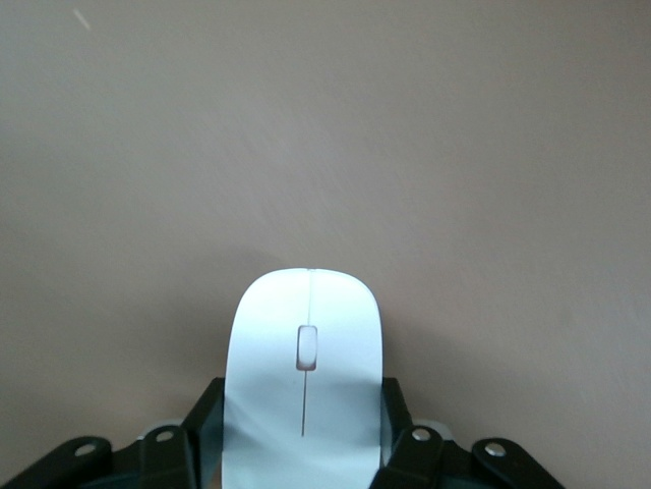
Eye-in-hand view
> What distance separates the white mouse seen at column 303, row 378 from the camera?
5.6 in
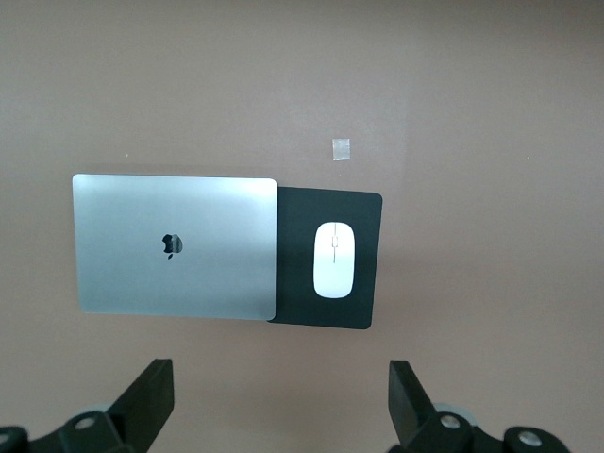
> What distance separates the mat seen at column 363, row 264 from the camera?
21.3 in
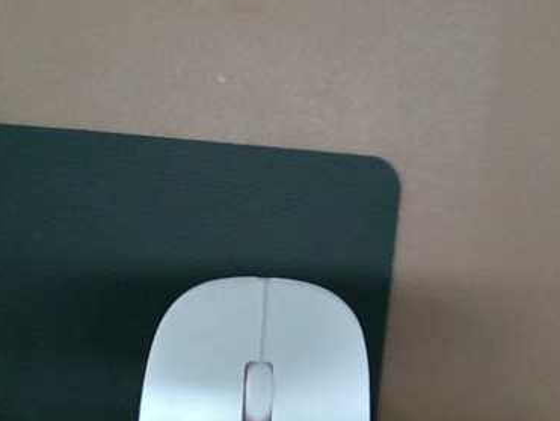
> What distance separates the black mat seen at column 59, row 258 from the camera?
7.8 in
